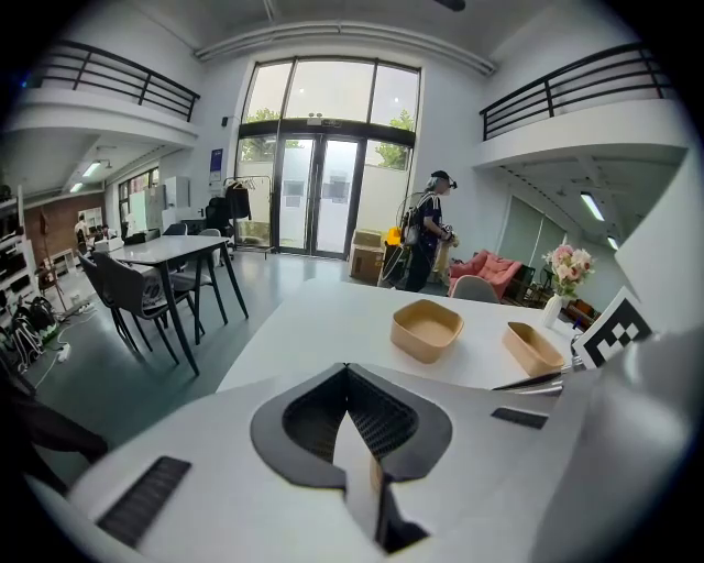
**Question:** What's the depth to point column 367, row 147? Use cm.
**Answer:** 263.5 centimeters.

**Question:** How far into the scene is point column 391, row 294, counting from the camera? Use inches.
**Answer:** 20.2 inches.

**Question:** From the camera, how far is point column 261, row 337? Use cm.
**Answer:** 26.6 centimeters.

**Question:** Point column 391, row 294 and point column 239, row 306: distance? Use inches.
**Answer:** 65.0 inches.

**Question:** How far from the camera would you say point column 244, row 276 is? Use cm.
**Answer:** 219.4 centimeters.

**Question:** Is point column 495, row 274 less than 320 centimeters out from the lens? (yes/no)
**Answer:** Yes.

